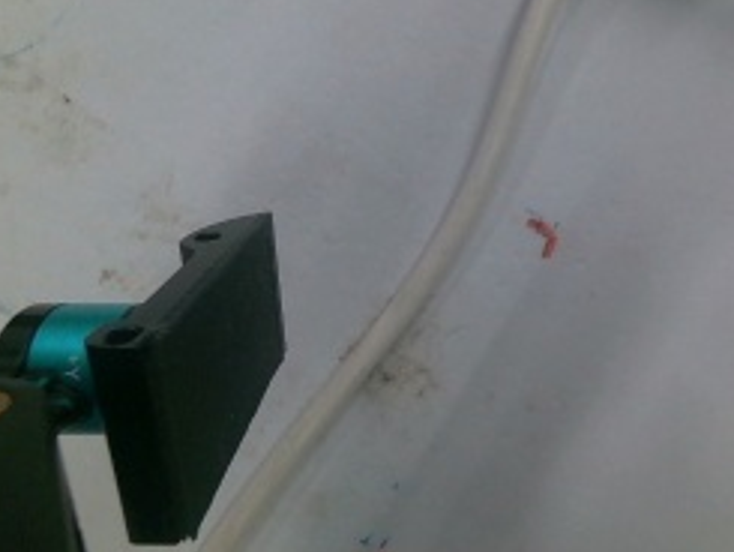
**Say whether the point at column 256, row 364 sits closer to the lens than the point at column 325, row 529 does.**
yes

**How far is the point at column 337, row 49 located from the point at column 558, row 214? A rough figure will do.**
8 cm

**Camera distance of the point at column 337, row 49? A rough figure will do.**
18 cm

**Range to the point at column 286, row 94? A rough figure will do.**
18 cm

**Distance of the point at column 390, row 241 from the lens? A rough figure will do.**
18 cm

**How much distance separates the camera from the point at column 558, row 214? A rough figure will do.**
17 cm

